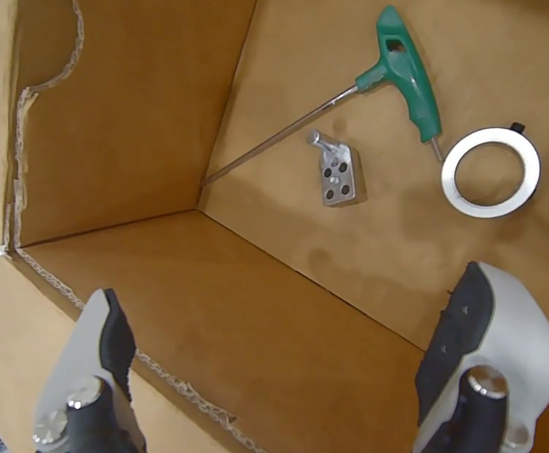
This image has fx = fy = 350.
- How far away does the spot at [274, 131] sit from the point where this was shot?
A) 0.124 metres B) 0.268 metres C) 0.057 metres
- B)
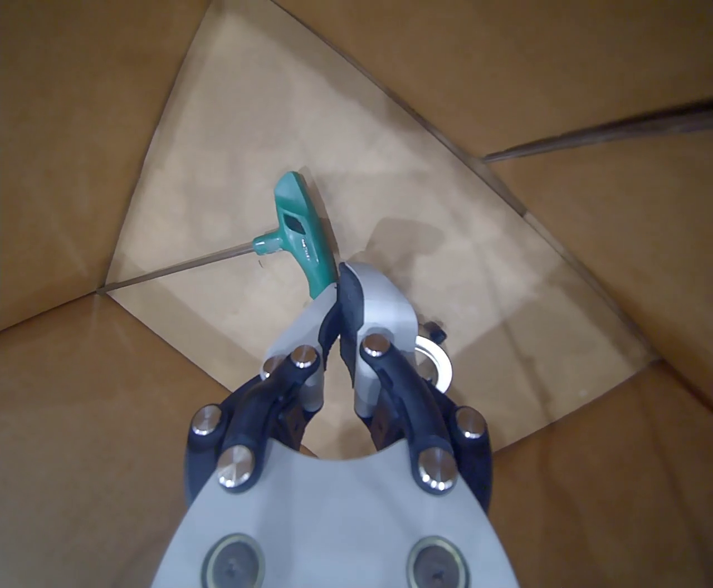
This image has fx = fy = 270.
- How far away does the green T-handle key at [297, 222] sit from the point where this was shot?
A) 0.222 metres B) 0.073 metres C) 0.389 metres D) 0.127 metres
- D)
